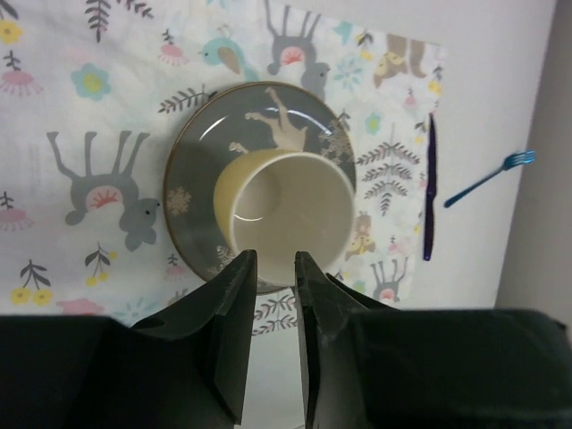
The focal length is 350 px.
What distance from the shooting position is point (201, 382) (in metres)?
0.06

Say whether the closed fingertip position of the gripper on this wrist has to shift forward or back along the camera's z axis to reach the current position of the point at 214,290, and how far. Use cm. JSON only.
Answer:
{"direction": "back", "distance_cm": 5.3}

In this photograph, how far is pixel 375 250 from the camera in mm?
466

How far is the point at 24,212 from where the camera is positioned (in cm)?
25.9

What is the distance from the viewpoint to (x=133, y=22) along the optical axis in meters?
0.27

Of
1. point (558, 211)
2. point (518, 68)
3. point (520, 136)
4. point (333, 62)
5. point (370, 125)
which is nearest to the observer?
point (333, 62)

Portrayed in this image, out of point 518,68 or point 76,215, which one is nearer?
point 76,215

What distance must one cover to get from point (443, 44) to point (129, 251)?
1.483 feet

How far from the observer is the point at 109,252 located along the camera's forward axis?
29.5cm

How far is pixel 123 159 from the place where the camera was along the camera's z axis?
286mm

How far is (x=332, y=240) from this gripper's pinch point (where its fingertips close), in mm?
91

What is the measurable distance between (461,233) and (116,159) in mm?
512

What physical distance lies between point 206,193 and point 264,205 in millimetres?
57

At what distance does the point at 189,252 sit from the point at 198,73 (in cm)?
15.8

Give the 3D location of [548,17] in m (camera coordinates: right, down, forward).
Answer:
(0.420, -0.326, 0.560)

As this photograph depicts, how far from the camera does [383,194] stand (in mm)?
451

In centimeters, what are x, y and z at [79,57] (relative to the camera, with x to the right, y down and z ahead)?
(-15.6, -12.0, 25.7)

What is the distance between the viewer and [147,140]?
29.2 centimetres

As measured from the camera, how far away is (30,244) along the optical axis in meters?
0.27

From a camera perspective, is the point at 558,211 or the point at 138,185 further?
the point at 558,211

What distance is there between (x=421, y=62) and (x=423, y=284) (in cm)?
31.9

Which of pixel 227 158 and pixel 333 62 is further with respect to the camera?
pixel 333 62

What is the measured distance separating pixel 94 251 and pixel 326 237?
19.5cm

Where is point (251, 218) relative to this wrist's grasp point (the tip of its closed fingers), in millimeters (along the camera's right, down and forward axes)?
(-27, -17, 161)

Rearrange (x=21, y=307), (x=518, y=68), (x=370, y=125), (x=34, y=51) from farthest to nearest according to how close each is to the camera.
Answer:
(x=518, y=68) > (x=370, y=125) > (x=21, y=307) > (x=34, y=51)

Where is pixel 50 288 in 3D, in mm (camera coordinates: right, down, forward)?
(-193, 56, 279)

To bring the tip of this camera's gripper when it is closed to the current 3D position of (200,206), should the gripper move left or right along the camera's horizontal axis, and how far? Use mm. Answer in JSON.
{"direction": "left", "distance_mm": 75}
